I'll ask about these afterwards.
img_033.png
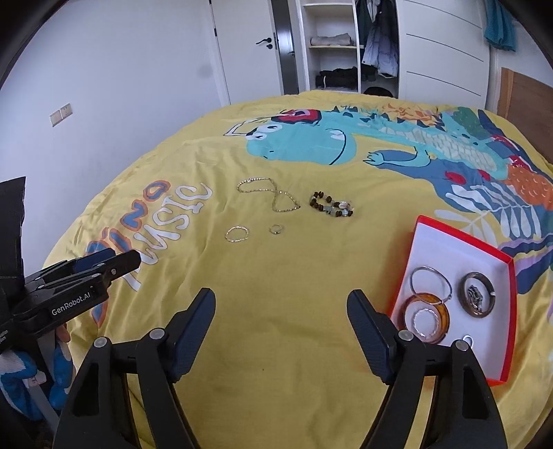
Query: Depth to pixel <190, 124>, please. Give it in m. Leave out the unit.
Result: 0.999
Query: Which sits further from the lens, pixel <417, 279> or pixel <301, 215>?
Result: pixel <301, 215>
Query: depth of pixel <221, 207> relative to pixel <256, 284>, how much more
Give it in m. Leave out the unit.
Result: 0.122
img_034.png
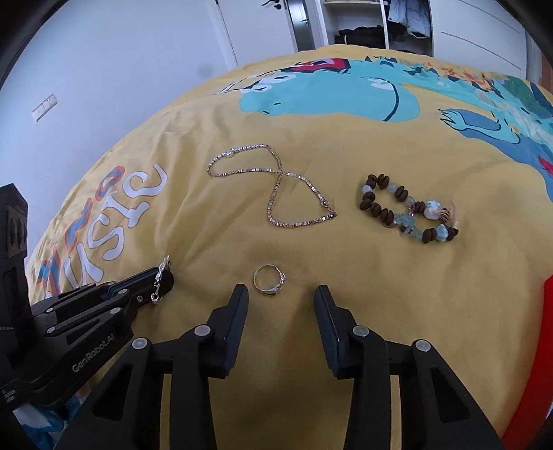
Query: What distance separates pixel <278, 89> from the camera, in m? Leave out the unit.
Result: 0.341
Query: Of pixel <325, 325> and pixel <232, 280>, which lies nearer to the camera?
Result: pixel <325, 325>
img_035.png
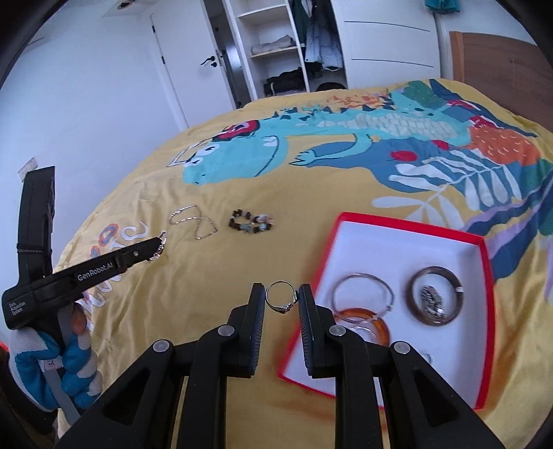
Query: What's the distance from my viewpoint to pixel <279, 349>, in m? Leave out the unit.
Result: 0.196
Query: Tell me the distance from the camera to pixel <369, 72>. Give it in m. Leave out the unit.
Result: 1.020
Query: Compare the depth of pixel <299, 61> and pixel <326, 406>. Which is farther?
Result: pixel <299, 61>
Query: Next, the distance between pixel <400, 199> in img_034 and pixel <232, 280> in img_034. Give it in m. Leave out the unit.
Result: 0.131
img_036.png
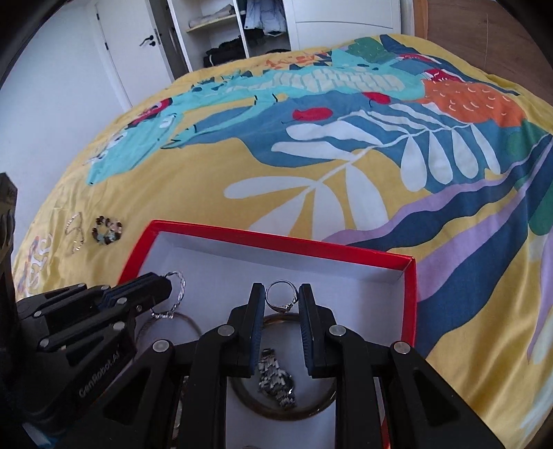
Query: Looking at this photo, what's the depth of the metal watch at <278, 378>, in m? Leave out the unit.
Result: 0.110
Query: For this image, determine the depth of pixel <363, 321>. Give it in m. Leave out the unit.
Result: 0.124
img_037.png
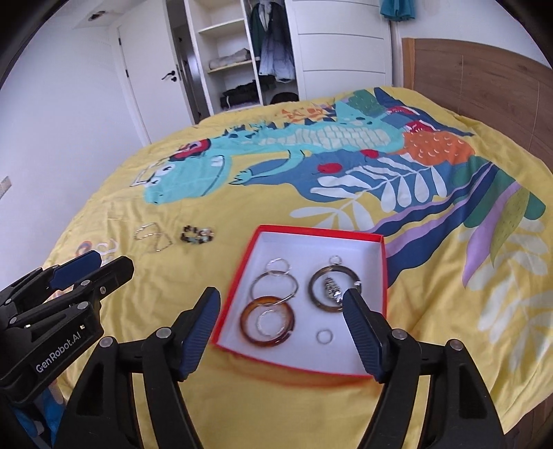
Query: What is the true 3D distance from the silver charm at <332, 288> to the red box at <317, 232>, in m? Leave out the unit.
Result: 0.090
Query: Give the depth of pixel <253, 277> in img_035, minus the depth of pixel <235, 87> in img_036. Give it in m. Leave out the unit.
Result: -0.184
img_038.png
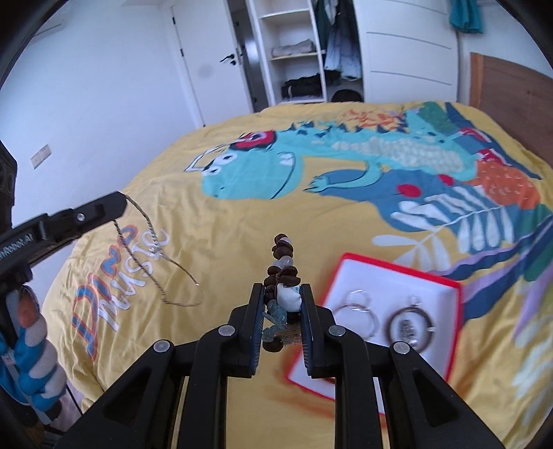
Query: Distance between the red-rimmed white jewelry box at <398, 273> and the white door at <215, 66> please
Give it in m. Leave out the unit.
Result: 2.142
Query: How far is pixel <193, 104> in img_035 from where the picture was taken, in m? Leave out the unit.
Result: 1.768
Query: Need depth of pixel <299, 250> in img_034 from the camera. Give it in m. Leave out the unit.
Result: 0.135
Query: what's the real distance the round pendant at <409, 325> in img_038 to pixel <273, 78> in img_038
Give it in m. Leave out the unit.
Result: 1.639
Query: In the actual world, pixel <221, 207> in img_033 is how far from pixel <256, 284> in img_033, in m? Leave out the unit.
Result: 0.191
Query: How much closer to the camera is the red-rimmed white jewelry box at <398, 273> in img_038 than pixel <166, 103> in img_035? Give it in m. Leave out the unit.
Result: 1.512
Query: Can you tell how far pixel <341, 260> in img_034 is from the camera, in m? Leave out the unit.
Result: 0.125
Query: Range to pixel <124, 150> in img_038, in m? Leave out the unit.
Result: 1.345
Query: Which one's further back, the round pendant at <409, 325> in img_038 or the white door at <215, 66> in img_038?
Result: white door
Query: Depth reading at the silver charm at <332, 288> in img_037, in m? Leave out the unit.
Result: 0.290
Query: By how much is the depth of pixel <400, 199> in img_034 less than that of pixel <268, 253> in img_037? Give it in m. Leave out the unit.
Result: 0.218
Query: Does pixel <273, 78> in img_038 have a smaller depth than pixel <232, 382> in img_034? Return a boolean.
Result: false
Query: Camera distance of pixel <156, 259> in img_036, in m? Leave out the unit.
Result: 0.170
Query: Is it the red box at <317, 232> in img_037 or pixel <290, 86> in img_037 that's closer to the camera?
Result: red box at <317, 232> in img_037
